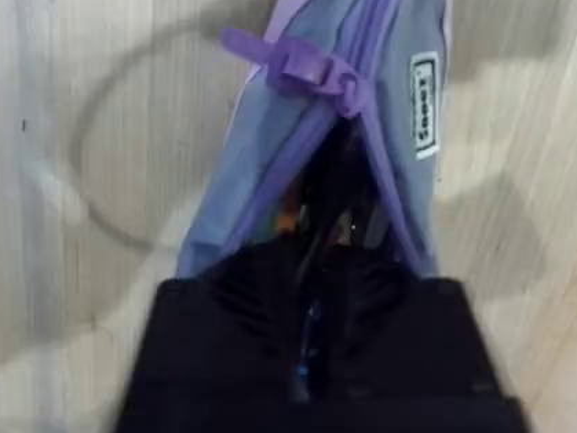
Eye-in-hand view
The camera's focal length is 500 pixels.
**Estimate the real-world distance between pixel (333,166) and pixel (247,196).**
around 3.5 cm

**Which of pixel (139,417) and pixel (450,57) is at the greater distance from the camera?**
pixel (450,57)

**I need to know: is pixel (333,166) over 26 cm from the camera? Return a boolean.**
false

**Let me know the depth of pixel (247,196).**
around 19.3 cm

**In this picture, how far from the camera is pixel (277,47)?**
around 18.7 cm

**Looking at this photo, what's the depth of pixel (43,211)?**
around 28.1 cm

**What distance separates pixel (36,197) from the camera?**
around 27.8 cm

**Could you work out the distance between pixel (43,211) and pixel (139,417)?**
around 21.1 cm

